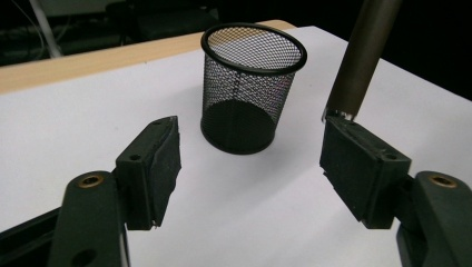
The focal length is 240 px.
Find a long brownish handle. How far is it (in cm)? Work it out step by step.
Location: (361, 55)
Opposite edges: (347, 49), (378, 60)
Apparent size = √((378 − 347)² + (60 − 49)²) = 33 px
Real size ≈ 1.7 cm
Distance from the camera = focal length × real size / apparent size = 240 × 1.7 / 33 = 12.4 cm
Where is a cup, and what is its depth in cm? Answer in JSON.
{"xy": [251, 83], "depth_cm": 18.6}
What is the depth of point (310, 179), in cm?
23.5
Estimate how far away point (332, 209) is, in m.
0.21
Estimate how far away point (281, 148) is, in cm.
26.0
